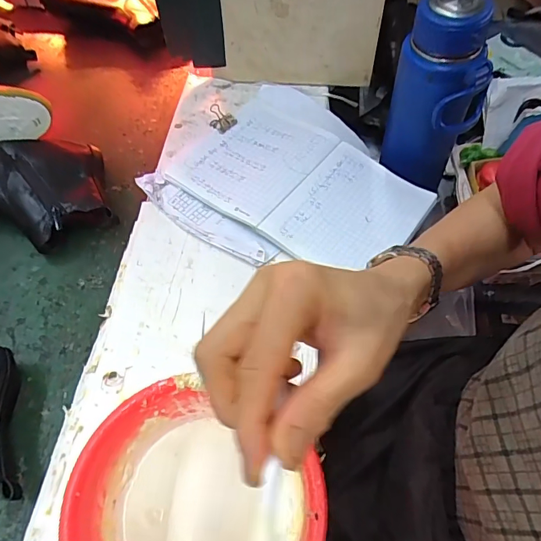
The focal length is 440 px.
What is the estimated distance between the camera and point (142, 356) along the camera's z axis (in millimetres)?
462

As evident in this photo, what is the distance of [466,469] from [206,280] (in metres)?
0.324

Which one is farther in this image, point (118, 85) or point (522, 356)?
point (118, 85)

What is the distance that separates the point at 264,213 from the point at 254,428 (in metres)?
0.381

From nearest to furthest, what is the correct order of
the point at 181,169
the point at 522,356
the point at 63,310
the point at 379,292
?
the point at 379,292, the point at 522,356, the point at 63,310, the point at 181,169

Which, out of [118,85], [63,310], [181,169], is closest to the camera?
[63,310]

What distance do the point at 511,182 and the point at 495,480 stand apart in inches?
8.17

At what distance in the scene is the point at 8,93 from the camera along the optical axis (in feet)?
2.147

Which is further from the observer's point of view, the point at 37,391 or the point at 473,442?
the point at 37,391

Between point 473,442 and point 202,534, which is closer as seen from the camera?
point 473,442

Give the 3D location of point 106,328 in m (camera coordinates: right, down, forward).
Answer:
(-0.179, 0.064, 0.480)

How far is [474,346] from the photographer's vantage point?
0.490 meters

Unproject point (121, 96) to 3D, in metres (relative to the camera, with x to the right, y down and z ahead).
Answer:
(-0.257, -0.299, 0.755)

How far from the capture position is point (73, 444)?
0.417m

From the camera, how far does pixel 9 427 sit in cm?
45.6

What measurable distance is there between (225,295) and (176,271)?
0.221 feet

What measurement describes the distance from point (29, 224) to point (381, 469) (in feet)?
1.683

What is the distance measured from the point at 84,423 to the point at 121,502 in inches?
3.43

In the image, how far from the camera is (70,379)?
481 millimetres

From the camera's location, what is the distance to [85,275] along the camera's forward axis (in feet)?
1.836

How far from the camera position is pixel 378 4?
1.929 feet

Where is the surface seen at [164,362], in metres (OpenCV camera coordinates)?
(-0.111, 0.096, 0.461)

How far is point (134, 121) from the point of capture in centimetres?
71.8
